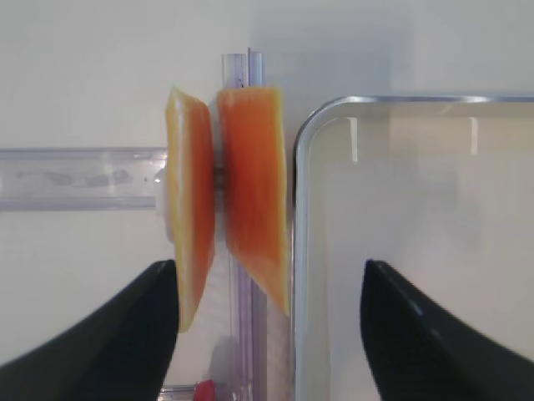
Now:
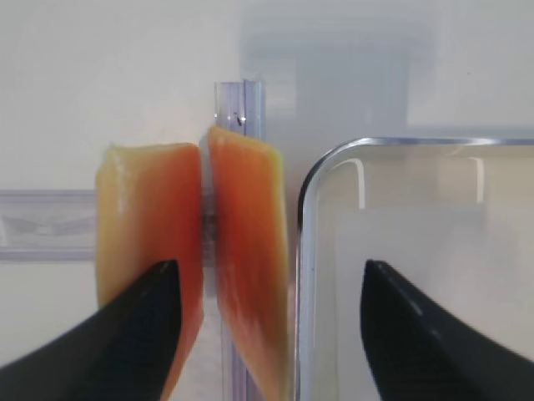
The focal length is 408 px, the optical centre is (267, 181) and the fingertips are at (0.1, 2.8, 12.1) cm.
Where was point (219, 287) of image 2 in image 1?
[227, 229]
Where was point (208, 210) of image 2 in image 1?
[217, 164]
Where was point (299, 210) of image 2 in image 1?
[293, 162]
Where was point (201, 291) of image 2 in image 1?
[213, 232]
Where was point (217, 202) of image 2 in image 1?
[226, 153]
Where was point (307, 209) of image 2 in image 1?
[300, 161]
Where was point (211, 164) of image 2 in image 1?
[220, 122]
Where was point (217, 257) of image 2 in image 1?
[226, 202]
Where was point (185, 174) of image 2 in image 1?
[205, 127]
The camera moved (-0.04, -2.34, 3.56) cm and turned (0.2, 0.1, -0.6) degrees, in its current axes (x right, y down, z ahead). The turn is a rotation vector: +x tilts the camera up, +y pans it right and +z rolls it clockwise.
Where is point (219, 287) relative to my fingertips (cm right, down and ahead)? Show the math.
In image 1: (227, 229)
Lens distortion: small
Without the rotation = (227, 229) rotated by (-0.2, -0.1, 0.6) degrees = (226, 230)
Shift in y = 230 - 287 = -57 px
Pixels from centre = 230 - 181 = 49 px
Depth = (focal length * move down - pixels from centre * move ahead) / shift = (408 * (-2.34) - 49 * 3.56) / (-57) = (-954.72 - 174.44) / (-57) = -1129.16 / (-57) = 19.8 cm
Right of the camera = (x - centre x) * depth / focal length = (219 - 267) * 19.8 / 408 = -2.3 cm
Down from the camera = (y - centre y) * depth / focal length = (287 - 181) * 19.8 / 408 = 5.1 cm
From the fingertips = (right, down, depth) - fingertips = (-2.3, 5.1, 19.8) - (0.1, 2.8, 12.1) = (-2.4, 2.3, 7.7) cm
Between the fingers? no
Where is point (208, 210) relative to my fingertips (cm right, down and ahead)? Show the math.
In image 1: (217, 164)
Lens distortion: small
Without the rotation = (217, 164) rotated by (-0.2, -0.1, 0.6) degrees = (216, 165)
Shift in y = 165 - 210 = -45 px
Pixels from centre = 165 - 181 = -16 px
Depth = (focal length * move down - pixels from centre * move ahead) / shift = (408 * (-2.34) - (-16) * 3.56) / (-45) = (-954.72 - (-56.96)) / (-45) = -897.76 / (-45) = 20.0 cm
Right of the camera = (x - centre x) * depth / focal length = (208 - 267) * 20.0 / 408 = -2.9 cm
Down from the camera = (y - centre y) * depth / focal length = (210 - 181) * 20.0 / 408 = 1.4 cm
From the fingertips = (right, down, depth) - fingertips = (-2.9, 1.4, 20.0) - (0.1, 2.8, 12.1) = (-3.0, -1.4, 7.9) cm
Between the fingers? no
